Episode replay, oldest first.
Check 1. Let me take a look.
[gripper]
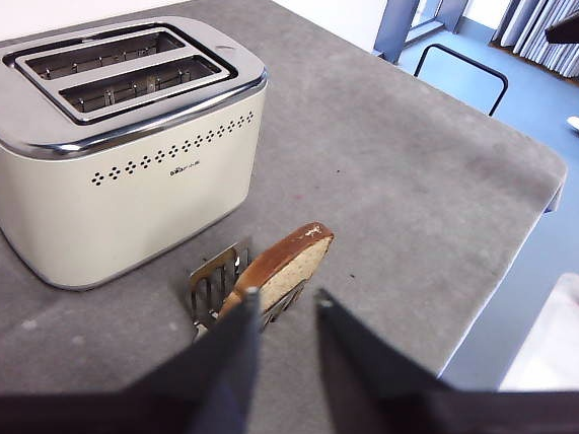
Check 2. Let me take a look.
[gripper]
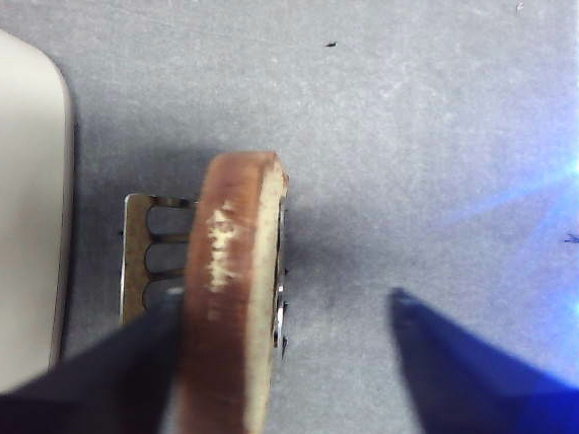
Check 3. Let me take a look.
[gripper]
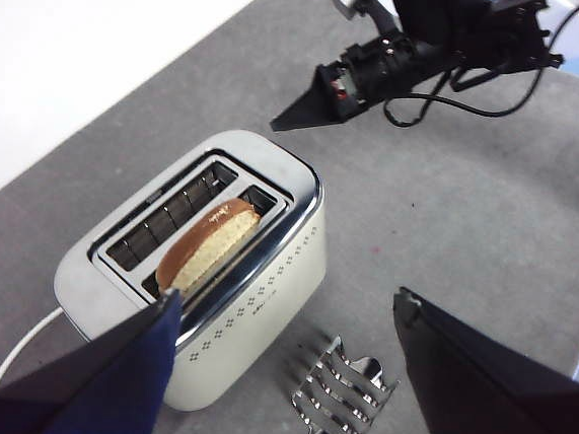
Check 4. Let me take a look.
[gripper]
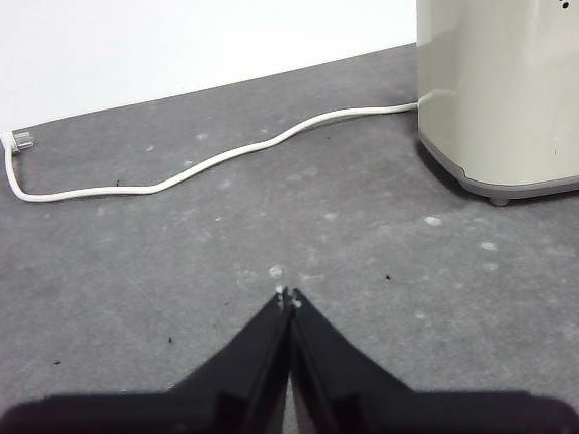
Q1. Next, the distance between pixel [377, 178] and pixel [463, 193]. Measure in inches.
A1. 3.0 inches

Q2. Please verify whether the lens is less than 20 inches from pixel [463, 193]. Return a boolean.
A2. True

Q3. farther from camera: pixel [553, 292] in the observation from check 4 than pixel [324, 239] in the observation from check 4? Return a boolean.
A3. False

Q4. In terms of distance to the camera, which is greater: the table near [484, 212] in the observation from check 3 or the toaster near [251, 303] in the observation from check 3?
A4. The table

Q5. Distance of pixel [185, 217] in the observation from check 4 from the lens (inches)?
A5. 16.3 inches

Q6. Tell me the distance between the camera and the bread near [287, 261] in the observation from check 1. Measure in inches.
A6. 13.3 inches

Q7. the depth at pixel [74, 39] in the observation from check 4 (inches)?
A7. 26.1 inches

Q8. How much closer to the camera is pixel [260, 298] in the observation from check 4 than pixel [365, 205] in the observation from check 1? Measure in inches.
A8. 12.0 inches

